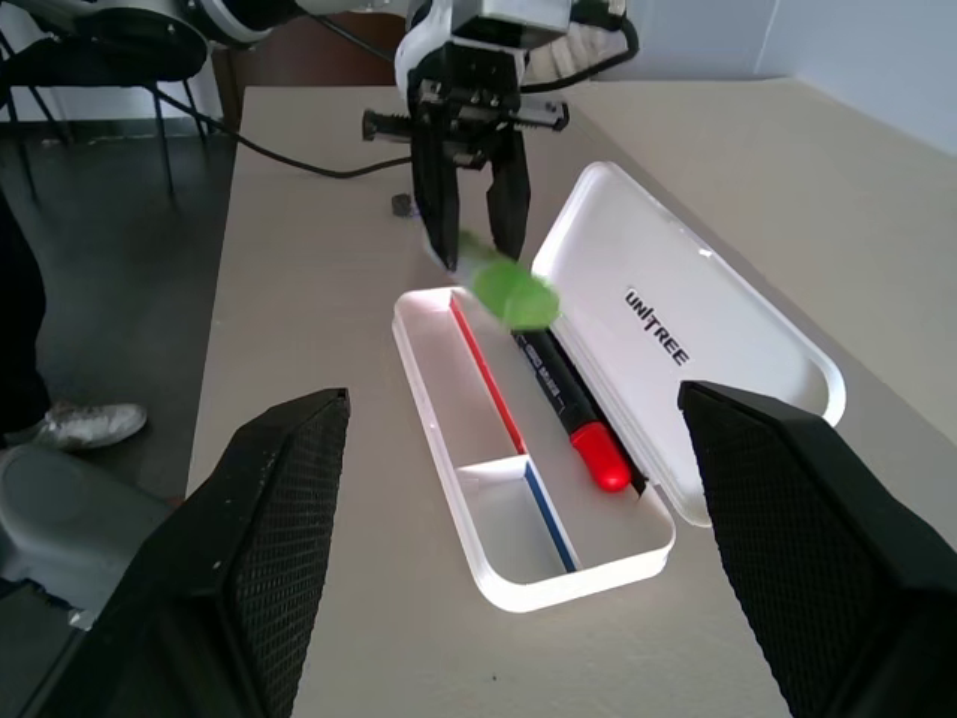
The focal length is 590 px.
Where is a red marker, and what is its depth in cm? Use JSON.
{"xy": [592, 440], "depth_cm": 28.3}
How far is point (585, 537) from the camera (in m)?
0.260
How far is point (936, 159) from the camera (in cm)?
63.8
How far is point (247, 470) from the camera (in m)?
0.069
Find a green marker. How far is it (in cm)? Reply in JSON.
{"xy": [524, 302], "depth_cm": 27.1}
